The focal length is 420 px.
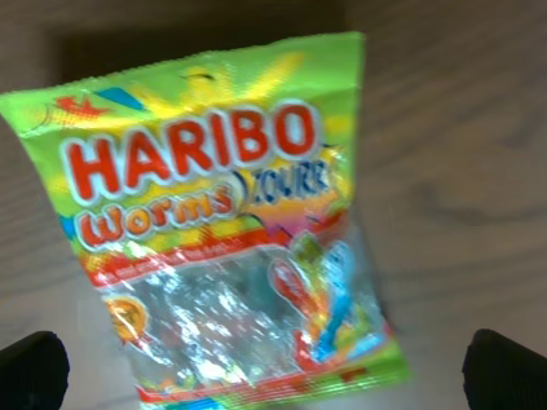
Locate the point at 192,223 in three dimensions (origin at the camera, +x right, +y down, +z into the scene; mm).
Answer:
(-35, 8, 179)

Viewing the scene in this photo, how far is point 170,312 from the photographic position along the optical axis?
0.609 feet

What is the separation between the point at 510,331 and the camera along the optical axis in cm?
23.6

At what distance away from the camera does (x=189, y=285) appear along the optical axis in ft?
0.60

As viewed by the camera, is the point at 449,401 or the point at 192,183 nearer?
the point at 192,183

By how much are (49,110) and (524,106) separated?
0.21m

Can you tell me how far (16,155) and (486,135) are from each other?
8.88 inches

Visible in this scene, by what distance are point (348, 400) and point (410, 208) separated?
116mm

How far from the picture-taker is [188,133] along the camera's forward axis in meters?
0.17

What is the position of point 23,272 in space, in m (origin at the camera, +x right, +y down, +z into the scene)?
(-0.127, 0.034, 0.207)

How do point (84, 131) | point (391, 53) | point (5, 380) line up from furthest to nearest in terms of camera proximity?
point (391, 53) → point (84, 131) → point (5, 380)

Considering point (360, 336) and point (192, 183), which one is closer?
point (192, 183)

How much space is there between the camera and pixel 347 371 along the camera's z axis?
21.3cm

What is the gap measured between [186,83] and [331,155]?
0.07 metres

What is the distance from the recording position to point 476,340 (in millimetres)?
92

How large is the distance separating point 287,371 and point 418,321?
8.0 cm

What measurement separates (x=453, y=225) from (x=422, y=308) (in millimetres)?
48

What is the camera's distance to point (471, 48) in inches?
7.71

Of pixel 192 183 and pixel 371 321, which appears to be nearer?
pixel 192 183

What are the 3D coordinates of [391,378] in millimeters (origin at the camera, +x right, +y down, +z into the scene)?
(61, 90, 218)

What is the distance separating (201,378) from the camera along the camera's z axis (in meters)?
0.20

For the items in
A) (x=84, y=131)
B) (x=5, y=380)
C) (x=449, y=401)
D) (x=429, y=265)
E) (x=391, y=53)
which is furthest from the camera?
(x=449, y=401)

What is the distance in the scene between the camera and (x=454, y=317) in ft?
0.76
